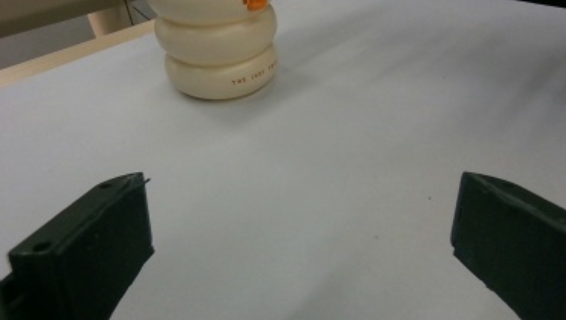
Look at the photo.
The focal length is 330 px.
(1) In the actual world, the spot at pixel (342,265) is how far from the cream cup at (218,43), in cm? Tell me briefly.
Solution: About 18.1cm.
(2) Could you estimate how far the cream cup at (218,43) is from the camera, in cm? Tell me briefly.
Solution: The cream cup at (218,43) sits about 25.0cm away.
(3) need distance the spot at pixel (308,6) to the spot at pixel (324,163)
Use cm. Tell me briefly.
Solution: It's about 30.3cm.
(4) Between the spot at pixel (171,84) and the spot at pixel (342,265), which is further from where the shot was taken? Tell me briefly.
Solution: the spot at pixel (171,84)
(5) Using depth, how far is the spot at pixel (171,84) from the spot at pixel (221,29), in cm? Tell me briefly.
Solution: Just about 9.3cm.
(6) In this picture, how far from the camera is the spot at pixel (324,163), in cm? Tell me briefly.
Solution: It's roughly 23.5cm from the lens.
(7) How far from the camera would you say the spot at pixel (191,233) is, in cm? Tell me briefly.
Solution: Somewhere near 19.4cm.
